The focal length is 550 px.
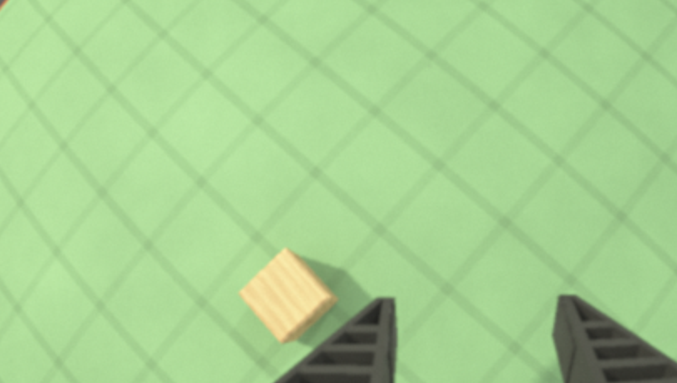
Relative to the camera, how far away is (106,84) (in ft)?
0.742

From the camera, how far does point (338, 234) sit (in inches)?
7.77

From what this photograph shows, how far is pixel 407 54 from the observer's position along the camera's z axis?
210 millimetres

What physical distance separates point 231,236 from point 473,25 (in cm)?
12.5

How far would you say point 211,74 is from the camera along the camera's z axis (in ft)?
0.720

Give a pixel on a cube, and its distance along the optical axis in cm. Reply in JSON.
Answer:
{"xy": [288, 296], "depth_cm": 17.3}

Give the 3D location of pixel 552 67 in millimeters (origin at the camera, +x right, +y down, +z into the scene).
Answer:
(82, -50, 202)

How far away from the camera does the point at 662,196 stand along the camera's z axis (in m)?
0.185

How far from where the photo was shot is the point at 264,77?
0.216m

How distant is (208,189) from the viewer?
0.682 ft

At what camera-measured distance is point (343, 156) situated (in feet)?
0.669

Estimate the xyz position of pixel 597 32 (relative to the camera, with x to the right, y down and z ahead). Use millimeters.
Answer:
(104, -68, 203)
